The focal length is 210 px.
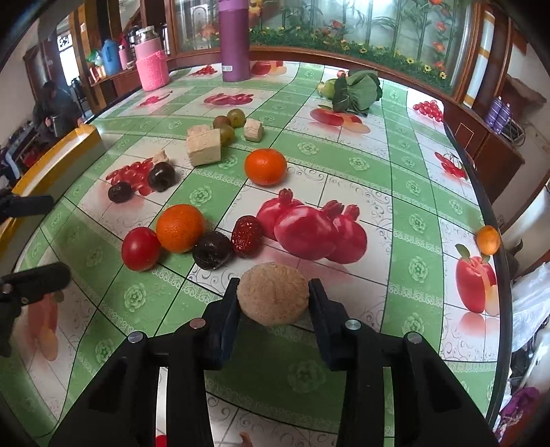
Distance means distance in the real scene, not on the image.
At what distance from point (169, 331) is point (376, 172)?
234 mm

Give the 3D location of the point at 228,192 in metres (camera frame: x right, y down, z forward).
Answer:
(-0.039, -0.032, 0.178)

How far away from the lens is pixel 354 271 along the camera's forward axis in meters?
0.138

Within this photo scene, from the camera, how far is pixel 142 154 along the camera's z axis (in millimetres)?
216

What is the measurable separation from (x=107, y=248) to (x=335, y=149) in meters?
0.252

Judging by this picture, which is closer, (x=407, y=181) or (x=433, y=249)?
(x=433, y=249)

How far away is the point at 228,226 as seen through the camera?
0.159 m

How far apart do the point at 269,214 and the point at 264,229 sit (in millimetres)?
15

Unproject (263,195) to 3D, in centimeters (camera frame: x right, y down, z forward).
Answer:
(-0.8, -2.9, 17.7)

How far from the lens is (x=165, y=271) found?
136 mm

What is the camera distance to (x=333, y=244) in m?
0.151

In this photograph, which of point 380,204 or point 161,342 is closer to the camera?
point 161,342

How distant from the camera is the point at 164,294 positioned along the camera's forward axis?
12.6cm

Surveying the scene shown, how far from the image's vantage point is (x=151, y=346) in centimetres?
6.5

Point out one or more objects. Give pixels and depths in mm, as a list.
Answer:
- dark plum [212, 254]: 125 mm

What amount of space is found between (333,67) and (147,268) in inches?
19.80

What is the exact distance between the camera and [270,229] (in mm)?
158

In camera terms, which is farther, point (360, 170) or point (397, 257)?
point (360, 170)
